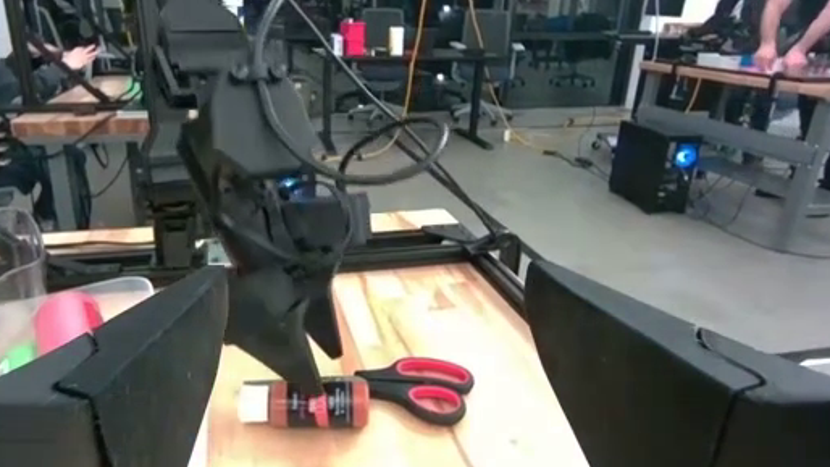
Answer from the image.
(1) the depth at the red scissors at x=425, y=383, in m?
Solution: Roughly 0.448 m.
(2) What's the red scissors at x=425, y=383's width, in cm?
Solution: Roughly 8.1 cm.
